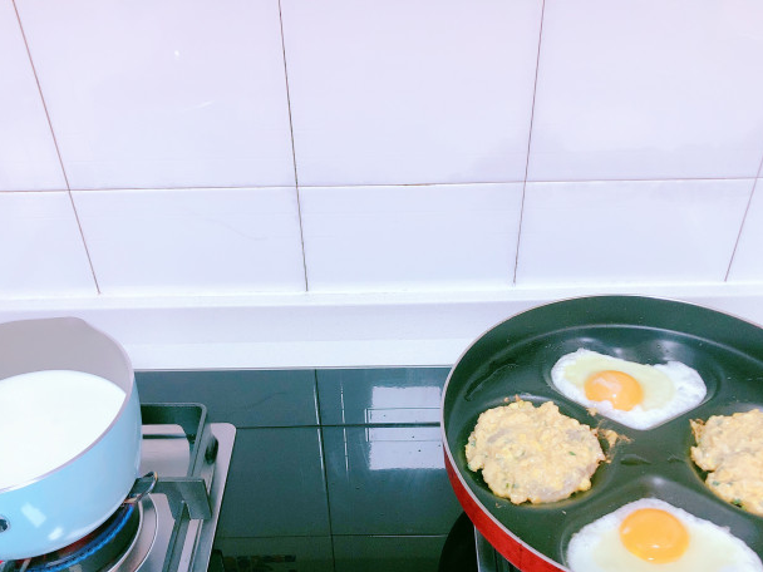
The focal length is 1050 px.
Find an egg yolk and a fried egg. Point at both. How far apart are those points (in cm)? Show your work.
Egg yolk: pixel (654, 536), depth ≈ 57.8 cm
Fried egg: pixel (665, 556), depth ≈ 57.4 cm
Gap in the image plane ≈ 1.2 cm
Depth gap = 57.8 − 57.4 = 0.4 cm
Total distance = √(gap in the image plane² + depth gap²) = √(1.2² + 0.4²) = 1.3 cm
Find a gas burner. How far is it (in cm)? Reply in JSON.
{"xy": [74, 567], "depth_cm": 60.0}
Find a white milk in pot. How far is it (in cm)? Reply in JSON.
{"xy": [9, 433], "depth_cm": 58.4}
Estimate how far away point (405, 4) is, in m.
0.627
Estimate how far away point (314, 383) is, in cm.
74.9
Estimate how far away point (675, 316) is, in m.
0.709
